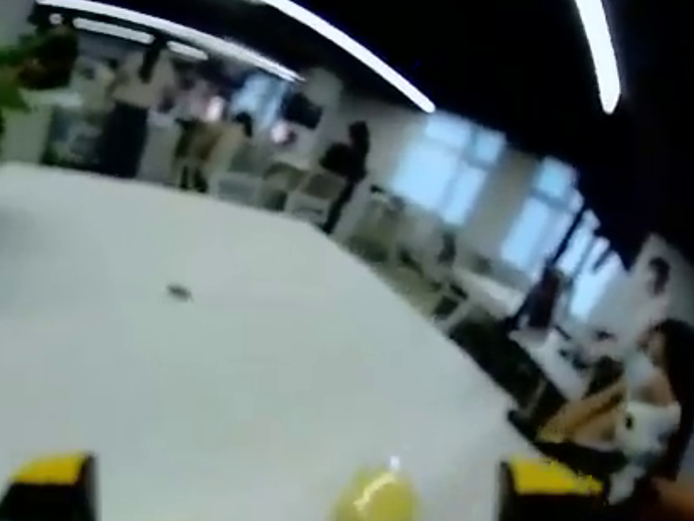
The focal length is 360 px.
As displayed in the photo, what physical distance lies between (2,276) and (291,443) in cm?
43.6

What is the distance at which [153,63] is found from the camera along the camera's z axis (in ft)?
6.649

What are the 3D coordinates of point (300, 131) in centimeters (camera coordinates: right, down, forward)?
(-47.5, -140.8, 369.1)

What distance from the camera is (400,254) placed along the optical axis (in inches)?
192.77

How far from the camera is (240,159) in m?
2.477

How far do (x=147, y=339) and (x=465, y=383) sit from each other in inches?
25.22

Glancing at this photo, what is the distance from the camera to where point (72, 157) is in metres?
2.119

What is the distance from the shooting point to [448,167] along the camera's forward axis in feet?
15.944

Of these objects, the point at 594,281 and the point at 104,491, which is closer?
the point at 104,491

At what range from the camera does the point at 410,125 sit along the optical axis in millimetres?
5267

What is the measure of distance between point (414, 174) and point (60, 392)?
525.4cm

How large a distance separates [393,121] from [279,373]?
18.357 ft

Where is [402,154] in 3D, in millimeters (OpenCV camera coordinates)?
(878, -1636, 5292)

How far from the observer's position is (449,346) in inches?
34.68

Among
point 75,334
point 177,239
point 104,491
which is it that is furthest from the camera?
point 177,239

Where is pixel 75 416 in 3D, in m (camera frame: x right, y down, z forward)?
(-0.242, 0.138, 0.228)

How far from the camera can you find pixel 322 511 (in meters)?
0.284

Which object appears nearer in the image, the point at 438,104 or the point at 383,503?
the point at 383,503

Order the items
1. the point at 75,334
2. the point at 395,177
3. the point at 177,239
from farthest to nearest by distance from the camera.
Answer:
1. the point at 395,177
2. the point at 177,239
3. the point at 75,334

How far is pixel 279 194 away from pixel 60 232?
2.712m

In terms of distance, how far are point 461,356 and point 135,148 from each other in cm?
259.7

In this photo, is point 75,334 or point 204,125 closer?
point 75,334

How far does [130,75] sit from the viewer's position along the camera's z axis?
197.7cm
